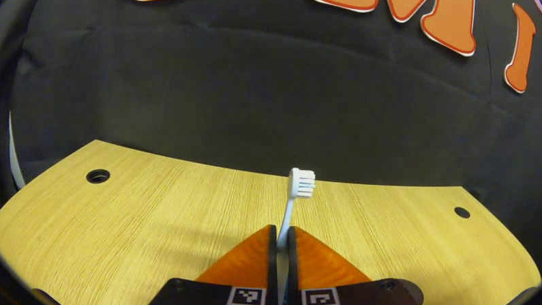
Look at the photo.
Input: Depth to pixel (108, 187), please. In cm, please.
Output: about 35.6 cm
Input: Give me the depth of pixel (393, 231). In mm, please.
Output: about 362 mm
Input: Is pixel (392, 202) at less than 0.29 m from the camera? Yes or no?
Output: no
